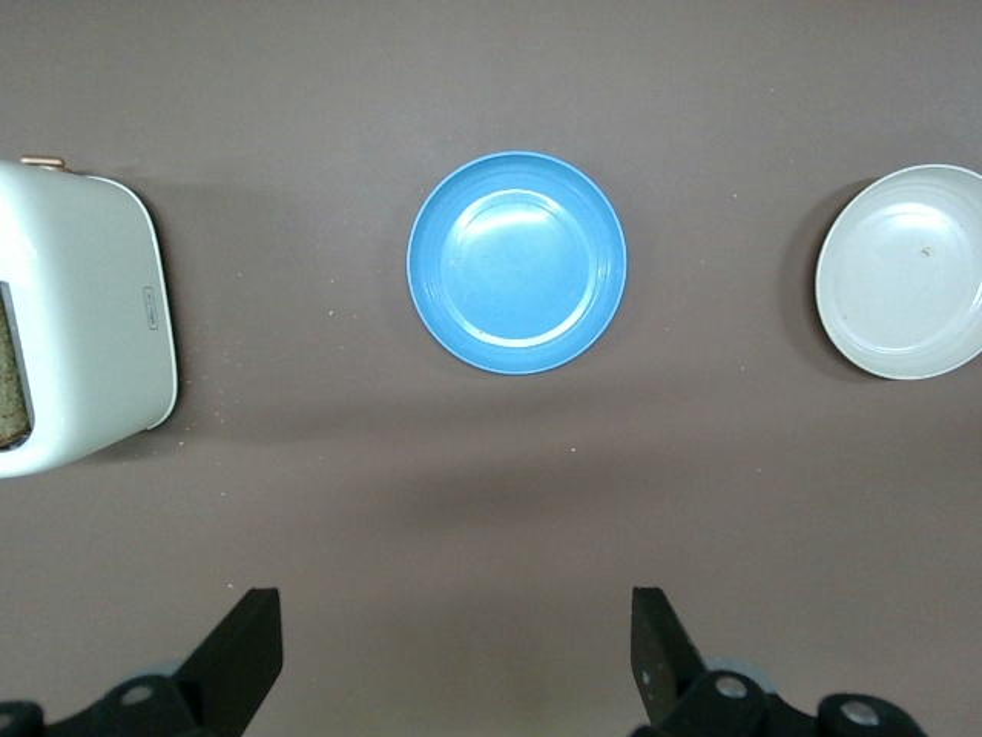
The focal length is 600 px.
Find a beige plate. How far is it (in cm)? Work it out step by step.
Pixel: (902, 272)
Edge pixels: (898, 171), (898, 380)
Size in the image = 380 − 171 = 209 px
True size ≈ 19.5 cm
Distance = focal length × true size ÷ size in the image = 600 × 19.5 ÷ 209 = 56.0 cm
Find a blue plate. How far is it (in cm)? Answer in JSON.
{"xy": [517, 261], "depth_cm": 55.5}
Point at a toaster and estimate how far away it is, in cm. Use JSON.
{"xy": [85, 338], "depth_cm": 43.2}
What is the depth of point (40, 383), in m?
0.409
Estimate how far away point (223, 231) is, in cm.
54.9
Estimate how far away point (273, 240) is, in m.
0.553
